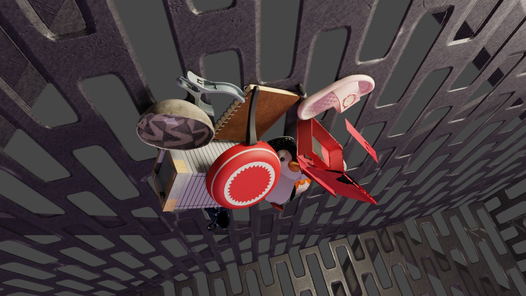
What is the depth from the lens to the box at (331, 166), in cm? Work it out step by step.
Edges: (346, 119), (345, 197)
Physical size parallel to the image plane ≈ 22.6 cm
Apparent size = sqrt((346 - 345)^2 + (197 - 119)^2) = 78 px
Focal length ≈ 380 px
Depth = focal length * physical size / apparent size = 380 * 22.6 / 78 = 110.1 cm
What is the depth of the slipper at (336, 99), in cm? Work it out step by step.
Edges: (300, 119), (372, 78)
Physical size parallel to the image plane ≈ 22.3 cm
Apparent size = sqrt((372 - 300)^2 + (119 - 78)^2) = 83 px
Depth = focal length * physical size / apparent size = 380 * 22.3 / 83 = 102.1 cm
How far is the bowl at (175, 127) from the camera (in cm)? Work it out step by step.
Edges: (136, 124), (212, 124)
Physical size parallel to the image plane ≈ 18.0 cm
Apparent size = 212 - 136 = 76 px
Depth = focal length * physical size / apparent size = 380 * 18.0 / 76 = 90.0 cm
